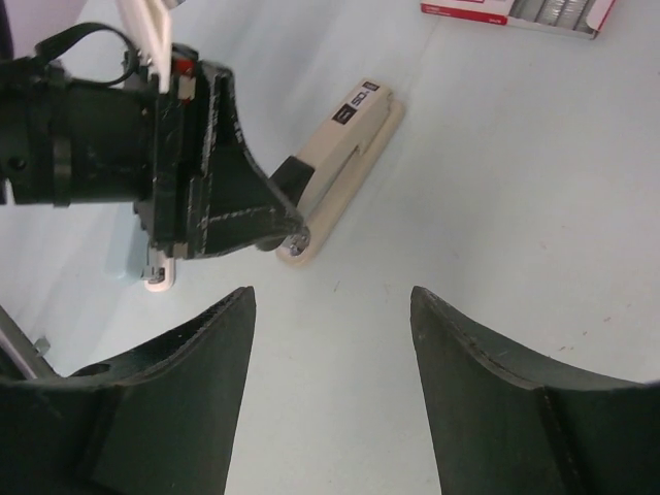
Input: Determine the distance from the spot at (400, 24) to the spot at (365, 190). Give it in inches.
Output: Roughly 5.5 inches.
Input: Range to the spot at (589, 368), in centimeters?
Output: 23.9 centimeters, roughly.
